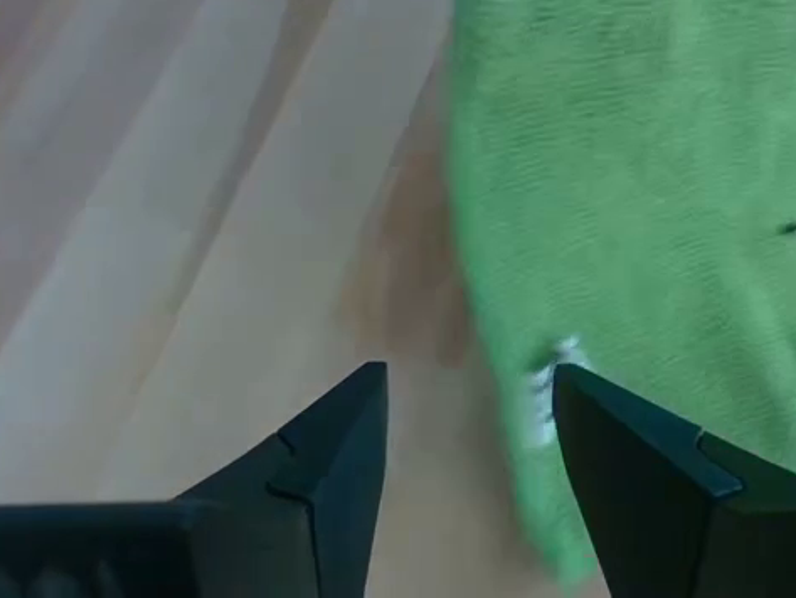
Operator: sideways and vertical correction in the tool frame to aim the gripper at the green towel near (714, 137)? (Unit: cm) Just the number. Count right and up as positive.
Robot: [8, 4]
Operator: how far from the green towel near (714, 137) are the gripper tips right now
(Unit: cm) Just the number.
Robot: 12
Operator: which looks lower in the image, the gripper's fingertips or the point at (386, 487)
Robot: the point at (386, 487)
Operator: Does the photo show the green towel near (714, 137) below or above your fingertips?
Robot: above
